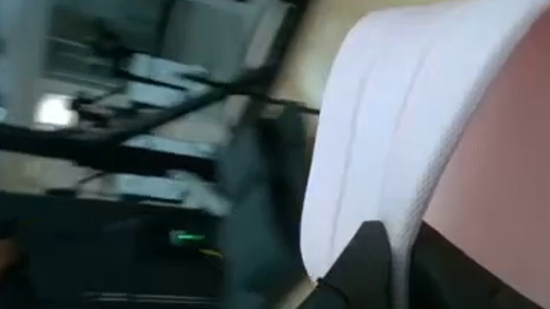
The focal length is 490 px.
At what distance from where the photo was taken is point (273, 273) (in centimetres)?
43.3

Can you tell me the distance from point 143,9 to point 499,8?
414.9cm

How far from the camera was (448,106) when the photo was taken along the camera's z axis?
0.303 feet

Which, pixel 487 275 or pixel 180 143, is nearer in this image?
pixel 487 275

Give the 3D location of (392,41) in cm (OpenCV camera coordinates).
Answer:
(3.3, -3.1, 13.2)

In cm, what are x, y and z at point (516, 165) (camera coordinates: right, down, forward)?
(7.7, 0.3, 14.5)

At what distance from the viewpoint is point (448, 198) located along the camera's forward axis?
0.146m

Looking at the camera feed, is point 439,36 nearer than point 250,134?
Yes

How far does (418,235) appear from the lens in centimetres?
9.1

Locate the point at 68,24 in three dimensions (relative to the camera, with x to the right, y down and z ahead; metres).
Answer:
(-1.515, -0.965, 3.875)

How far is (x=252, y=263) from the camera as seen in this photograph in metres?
0.436

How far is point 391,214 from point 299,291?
0.372 metres

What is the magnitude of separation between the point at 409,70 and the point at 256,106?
693mm

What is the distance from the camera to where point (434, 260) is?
0.080 metres

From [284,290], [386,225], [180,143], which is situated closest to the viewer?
[386,225]

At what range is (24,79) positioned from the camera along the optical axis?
12.576 ft

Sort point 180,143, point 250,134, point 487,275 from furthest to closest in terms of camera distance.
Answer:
point 180,143
point 250,134
point 487,275

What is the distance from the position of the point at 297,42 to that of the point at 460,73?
63.9 cm

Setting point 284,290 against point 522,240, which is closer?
point 522,240

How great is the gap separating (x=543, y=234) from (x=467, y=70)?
0.081 metres

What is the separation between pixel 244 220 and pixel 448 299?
402mm

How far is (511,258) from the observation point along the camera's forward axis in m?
0.145

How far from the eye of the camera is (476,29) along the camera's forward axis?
10.1cm
